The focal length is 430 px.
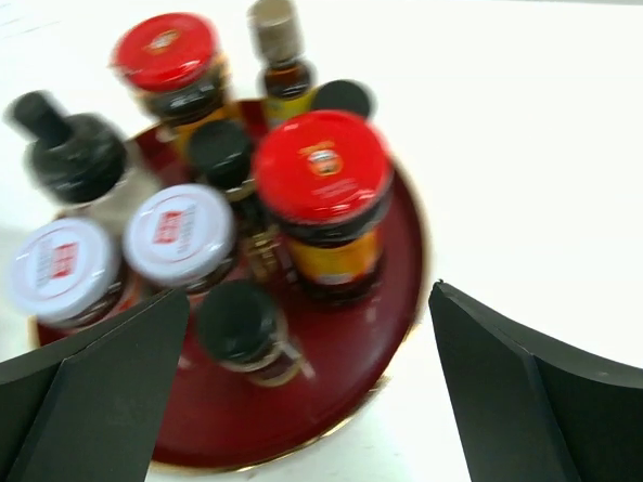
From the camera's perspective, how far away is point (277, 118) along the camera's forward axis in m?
0.293

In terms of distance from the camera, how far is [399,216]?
13.21 inches

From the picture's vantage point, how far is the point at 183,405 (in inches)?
11.40

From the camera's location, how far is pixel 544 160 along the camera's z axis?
35.7 cm

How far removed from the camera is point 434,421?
0.897 ft

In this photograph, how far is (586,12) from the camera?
0.435 m

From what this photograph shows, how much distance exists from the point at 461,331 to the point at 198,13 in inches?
20.34

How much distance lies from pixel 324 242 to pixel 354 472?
0.154m

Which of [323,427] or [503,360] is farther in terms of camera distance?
[323,427]

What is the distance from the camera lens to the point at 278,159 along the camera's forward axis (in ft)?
0.686

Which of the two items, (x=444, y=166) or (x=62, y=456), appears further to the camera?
(x=444, y=166)

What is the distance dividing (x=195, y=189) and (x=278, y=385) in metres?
0.139

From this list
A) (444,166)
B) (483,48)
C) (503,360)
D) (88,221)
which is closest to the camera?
(503,360)

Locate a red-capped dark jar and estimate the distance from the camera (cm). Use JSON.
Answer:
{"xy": [321, 172], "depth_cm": 20.3}

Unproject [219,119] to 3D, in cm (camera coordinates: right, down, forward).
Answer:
(-6.5, -7.7, 27.0)

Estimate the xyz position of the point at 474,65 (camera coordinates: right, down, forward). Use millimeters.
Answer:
(150, -172, 416)

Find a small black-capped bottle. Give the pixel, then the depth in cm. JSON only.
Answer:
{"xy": [239, 324], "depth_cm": 18.7}

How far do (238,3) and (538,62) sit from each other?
0.340 meters

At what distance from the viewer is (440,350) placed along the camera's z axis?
0.138 m
